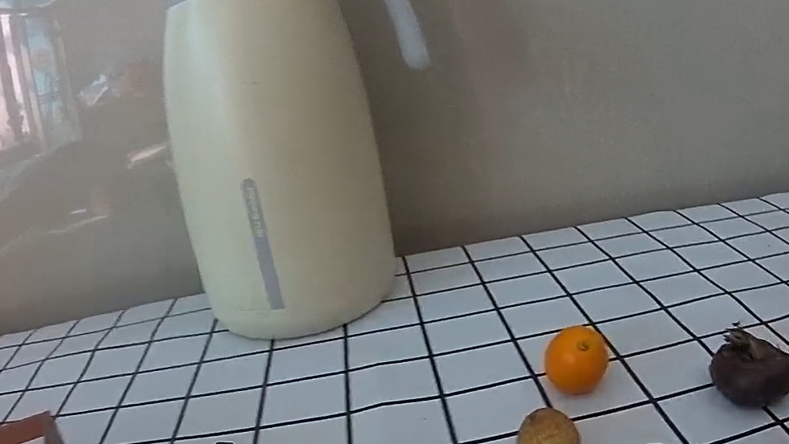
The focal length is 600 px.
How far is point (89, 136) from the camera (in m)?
0.43
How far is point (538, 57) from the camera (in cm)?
45.5
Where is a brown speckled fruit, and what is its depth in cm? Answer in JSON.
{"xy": [550, 437], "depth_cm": 22.8}
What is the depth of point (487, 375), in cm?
31.0
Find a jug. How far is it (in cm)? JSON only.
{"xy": [278, 172], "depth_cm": 32.7}
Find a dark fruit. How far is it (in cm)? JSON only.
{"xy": [750, 372], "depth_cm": 24.5}
